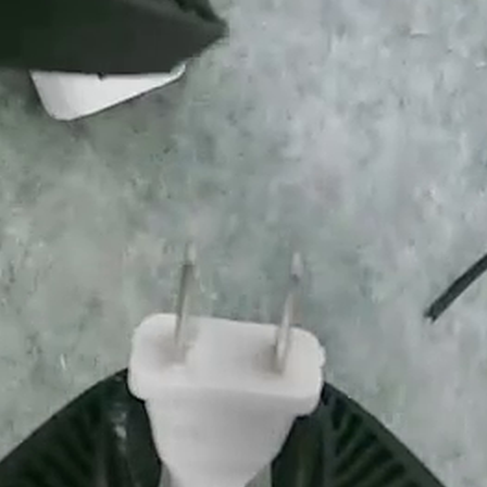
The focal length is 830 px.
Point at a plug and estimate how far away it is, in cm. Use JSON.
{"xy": [224, 365], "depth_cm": 10.7}
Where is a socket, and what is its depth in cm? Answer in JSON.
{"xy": [113, 93], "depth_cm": 18.2}
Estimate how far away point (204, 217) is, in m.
0.217
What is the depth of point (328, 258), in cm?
23.8
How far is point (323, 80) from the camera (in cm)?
22.9
